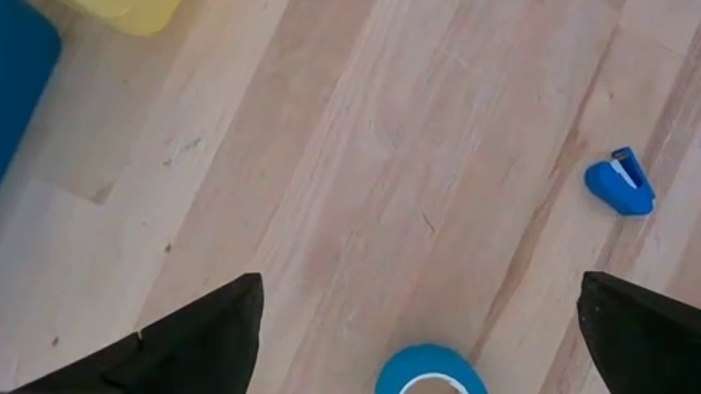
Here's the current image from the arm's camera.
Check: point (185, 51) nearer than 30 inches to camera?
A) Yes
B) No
A
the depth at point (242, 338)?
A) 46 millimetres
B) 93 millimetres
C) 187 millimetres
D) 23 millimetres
B
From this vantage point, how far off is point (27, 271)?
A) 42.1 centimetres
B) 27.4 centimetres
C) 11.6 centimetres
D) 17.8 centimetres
B
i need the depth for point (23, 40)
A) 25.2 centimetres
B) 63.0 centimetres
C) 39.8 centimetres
A
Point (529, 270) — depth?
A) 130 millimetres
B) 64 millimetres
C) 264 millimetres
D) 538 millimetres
C
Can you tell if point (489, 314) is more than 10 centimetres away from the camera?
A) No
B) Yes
B
